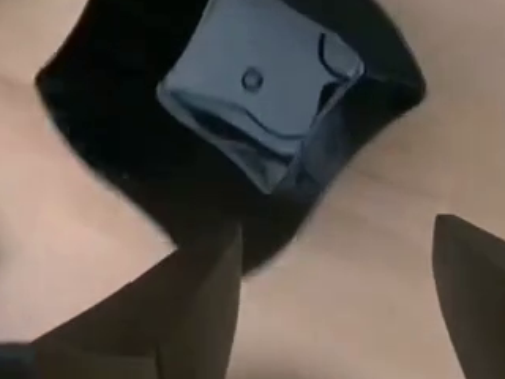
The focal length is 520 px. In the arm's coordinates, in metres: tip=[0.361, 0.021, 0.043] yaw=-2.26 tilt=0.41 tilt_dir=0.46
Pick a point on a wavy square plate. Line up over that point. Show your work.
Wavy square plate: at (234, 84)
Where the gripper would land: (389, 182)
Error right in the image ≈ -0.049 m
Error up in the image ≈ 0.028 m
Image right, in the arm's axes = (cos(yaw), sin(yaw)) = (cos(-2.26), sin(-2.26)) = (-0.636, -0.772)
Image up, in the arm's axes = (-sin(yaw), cos(yaw)) = (0.772, -0.636)
Move = error right × image right + error up × image up = -0.049 × (-0.636, -0.772) + 0.028 × (0.772, -0.636) = (0.053, 0.020) m
New position = tip + move = (0.361, 0.021) + (0.053, 0.020) = (0.414, 0.041) m
Length of the move = √(0.053² + 0.020²) = 0.057 m
Lined up before moving (within 0.02 m)? 0.057 ≥ 0.02, so no
